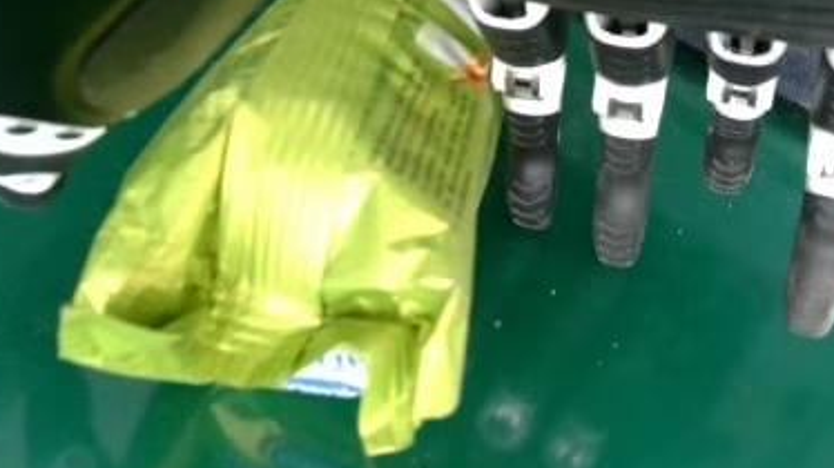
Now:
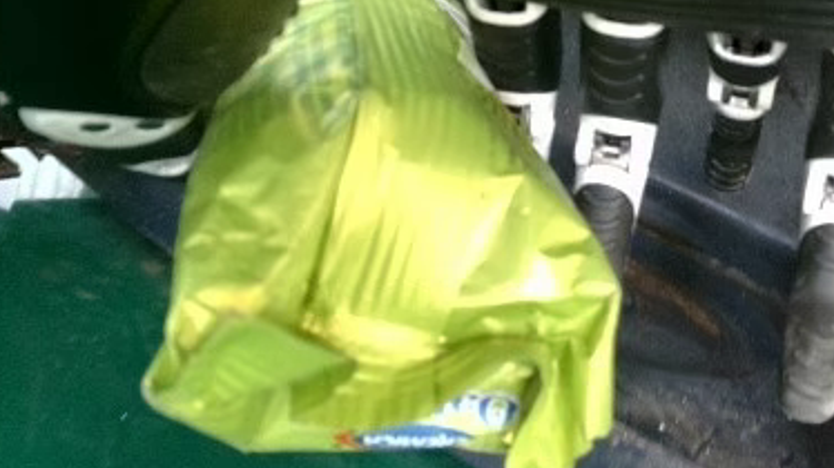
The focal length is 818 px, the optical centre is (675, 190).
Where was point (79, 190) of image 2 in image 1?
out of view
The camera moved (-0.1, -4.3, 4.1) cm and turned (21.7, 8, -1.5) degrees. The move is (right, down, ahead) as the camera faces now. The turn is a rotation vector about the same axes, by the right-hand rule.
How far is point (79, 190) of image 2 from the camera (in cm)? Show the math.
In image 1: out of view, so can't triangulate
Depth by eye ≈ 27.4 cm
